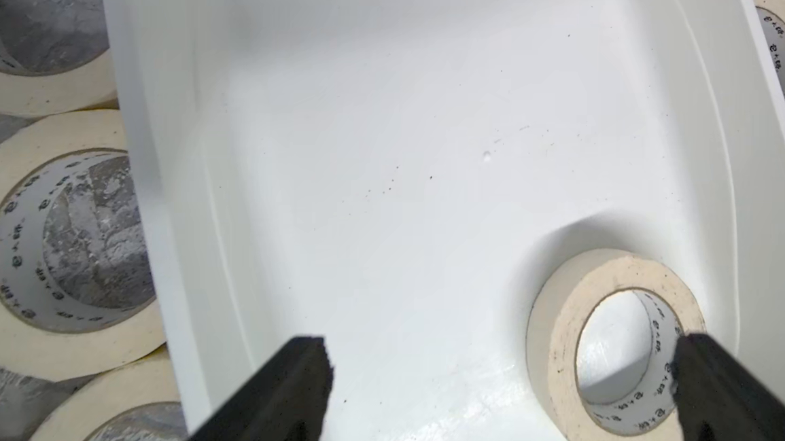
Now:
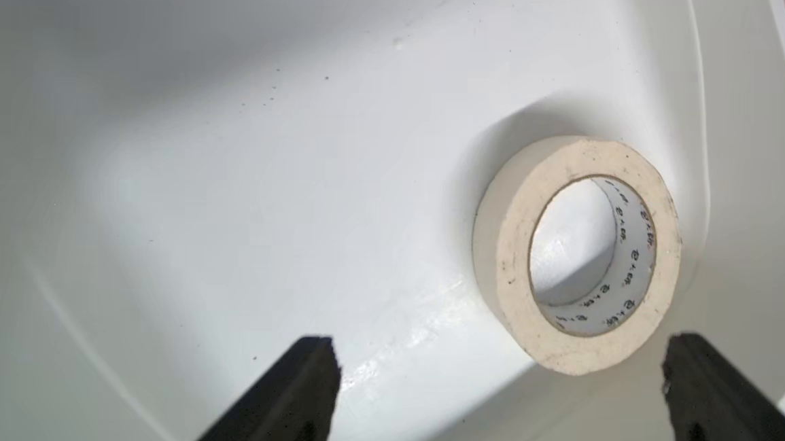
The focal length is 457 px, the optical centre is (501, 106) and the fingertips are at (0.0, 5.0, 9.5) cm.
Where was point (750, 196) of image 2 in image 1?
[776, 328]
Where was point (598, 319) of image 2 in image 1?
[631, 421]
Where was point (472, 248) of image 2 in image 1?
[526, 337]
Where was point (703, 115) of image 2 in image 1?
[735, 246]
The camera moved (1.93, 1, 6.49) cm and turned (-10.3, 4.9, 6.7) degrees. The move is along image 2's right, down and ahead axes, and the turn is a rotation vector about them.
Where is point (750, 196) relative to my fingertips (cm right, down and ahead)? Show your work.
Match in image 1: (776, 328)
Lens distortion: small
Without the rotation = (776, 328) rotated by (10.3, -4.9, -6.7) degrees = (728, 199)
Shift in x = 728 - 750 = -22 px
Pixels from centre = 728 - 501 = 227 px
Depth = (focal length * move right - pixels from centre * move ahead) / shift = (457 * 1.93 - 227 * 6.49) / (-22) = (882.01 - 1473.23) / (-22) = -591.22 / (-22) = 26.9 cm
Right of the camera ~ 14.7 cm
Down from the camera ~ 4.9 cm
Offset = (right, down, depth) - fingertips = (14.7, 4.9, 26.9) - (0.0, 5.0, 9.5) = (14.7, -0.1, 17.4) cm
Is that point where the fingertips would close? no
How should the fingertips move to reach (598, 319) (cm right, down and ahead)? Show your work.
Match in image 1: (631, 421)
Lens distortion: small, but non-square pixels can throw off triangulation
Estimated depth ~ 25.3 cm
Right of the camera ~ 5.4 cm
Down from the camera ~ 11.0 cm
Offset = (right, down, depth) - fingertips = (5.4, 11.0, 25.3) - (0.0, 5.0, 9.5) = (5.4, 6.0, 15.8) cm
Is that point where the fingertips would close? no
